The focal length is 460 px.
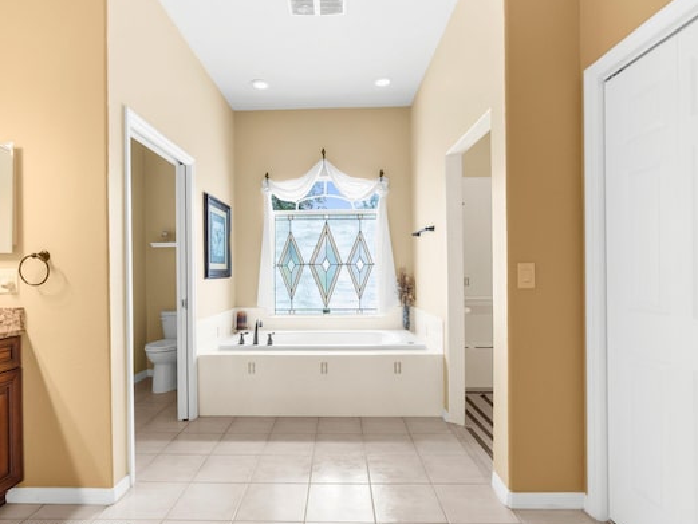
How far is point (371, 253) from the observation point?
16.5ft

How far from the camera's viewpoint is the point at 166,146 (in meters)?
2.99

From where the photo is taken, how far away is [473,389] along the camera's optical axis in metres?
4.45

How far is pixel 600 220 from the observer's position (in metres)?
2.21

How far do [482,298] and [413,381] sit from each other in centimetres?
128

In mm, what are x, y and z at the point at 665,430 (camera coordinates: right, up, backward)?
(1207, -649, -1841)

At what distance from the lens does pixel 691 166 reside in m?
1.71

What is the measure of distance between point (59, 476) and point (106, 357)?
0.64 m

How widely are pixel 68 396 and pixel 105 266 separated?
2.22 ft

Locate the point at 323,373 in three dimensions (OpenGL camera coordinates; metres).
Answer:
(-0.21, -0.89, -3.64)

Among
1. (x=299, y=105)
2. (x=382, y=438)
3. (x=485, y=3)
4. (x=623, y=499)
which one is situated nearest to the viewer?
(x=623, y=499)

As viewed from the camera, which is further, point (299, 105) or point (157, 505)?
point (299, 105)

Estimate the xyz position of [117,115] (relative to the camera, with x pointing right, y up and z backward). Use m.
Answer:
(-1.22, 0.76, -2.34)

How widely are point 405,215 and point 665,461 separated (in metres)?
3.39

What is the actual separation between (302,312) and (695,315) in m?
3.69

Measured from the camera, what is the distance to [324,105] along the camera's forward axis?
4791mm

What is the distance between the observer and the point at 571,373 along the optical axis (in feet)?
7.50

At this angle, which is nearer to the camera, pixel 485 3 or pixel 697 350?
pixel 697 350

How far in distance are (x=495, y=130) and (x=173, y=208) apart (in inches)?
151

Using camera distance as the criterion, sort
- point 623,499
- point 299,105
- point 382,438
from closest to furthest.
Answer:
point 623,499
point 382,438
point 299,105

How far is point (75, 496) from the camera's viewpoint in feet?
7.17

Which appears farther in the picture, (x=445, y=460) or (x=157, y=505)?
(x=445, y=460)

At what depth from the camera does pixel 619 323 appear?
82.9 inches
